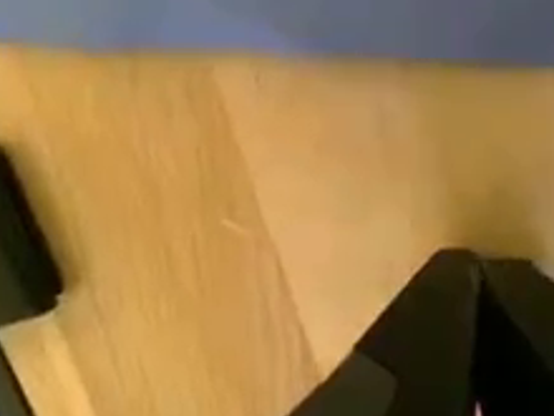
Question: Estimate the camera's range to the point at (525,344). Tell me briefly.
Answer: The depth is 76 millimeters.

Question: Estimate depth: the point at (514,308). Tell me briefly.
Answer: About 82 millimeters from the camera.

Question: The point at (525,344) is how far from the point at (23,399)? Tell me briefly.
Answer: I get 92 millimeters.

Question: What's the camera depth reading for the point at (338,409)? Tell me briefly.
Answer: The camera is 64 millimeters from the point at (338,409).

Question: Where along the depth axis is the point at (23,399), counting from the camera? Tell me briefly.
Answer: It's about 140 millimeters away.

